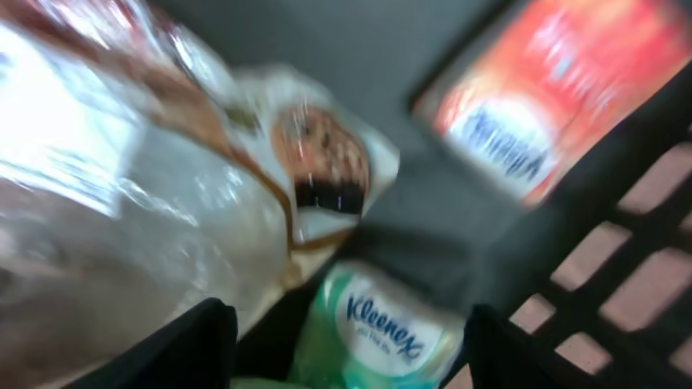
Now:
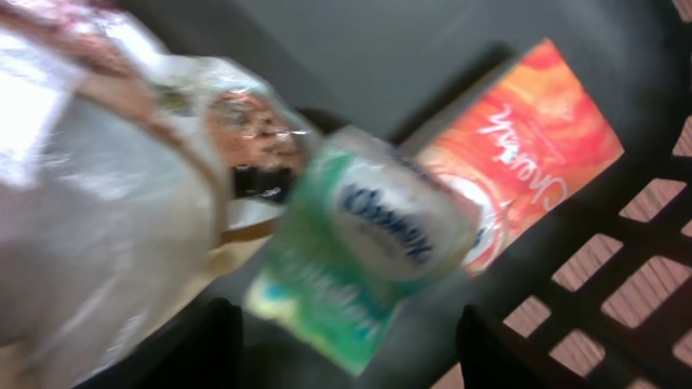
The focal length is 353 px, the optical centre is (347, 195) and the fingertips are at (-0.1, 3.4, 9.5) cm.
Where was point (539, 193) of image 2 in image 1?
[599, 110]
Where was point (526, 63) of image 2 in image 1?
out of view
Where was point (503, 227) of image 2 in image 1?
[560, 154]
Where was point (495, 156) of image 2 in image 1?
[544, 75]
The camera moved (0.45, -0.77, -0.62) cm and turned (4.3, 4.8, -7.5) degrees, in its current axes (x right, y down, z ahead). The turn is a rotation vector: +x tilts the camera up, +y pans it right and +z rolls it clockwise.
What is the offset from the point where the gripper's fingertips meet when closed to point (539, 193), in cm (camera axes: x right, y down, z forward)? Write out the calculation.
Match in image 1: (599, 110)
Lens distortion: small
Corrected for the turn = (599, 110) rotated by (-4.3, -4.8, 7.5) degrees = (561, 171)
Disparity in x = 561 - 539 = 22 px
Pixels from centre = 561 - 347 = 214 px
Depth = (focal length * move right - pixels from centre * move ahead) / disparity = (353 * 0.45 - 214 * (-0.62)) / 22 = (158.85 - (-132.68)) / 22 = 291.53 / 22 = 13.3 cm
Right of the camera = (x - centre x) * depth / focal length = (539 - 347) * 13.3 / 353 = 7.2 cm
Down from the camera = (y - centre y) * depth / focal length = (193 - 195) * 13.3 / 353 = -0.1 cm
From the fingertips = (right, down, depth) - fingertips = (7.2, -0.1, 13.3) - (-0.1, 3.4, 9.5) = (7.3, -3.5, 3.8) cm
Would closing now pinch that exact spot? no
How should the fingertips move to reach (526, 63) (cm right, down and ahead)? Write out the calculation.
Match in image 1: out of view, so can't triangulate
Estimated depth ~ 12.0 cm
Right of the camera = (x - centre x) * depth / focal length = (526 - 347) * 12.0 / 353 = 6.1 cm
Down from the camera = (y - centre y) * depth / focal length = (63 - 195) * 12.0 / 353 = -4.5 cm
From the fingertips = (right, down, depth) - fingertips = (6.1, -4.5, 12.0) - (-0.1, 3.4, 9.5) = (6.2, -7.9, 2.5) cm
Would closing now pinch that exact spot? no
